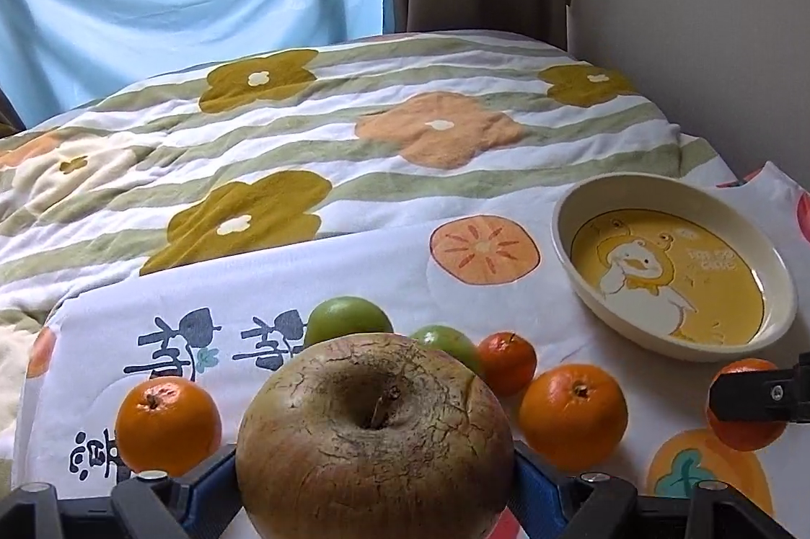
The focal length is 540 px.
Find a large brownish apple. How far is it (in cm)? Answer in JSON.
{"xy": [377, 458], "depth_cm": 11.1}
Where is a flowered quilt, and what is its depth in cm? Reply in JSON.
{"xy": [168, 156], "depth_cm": 93.4}
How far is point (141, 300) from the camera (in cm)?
38.8
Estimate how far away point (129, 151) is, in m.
0.937
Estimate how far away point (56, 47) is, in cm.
121.3
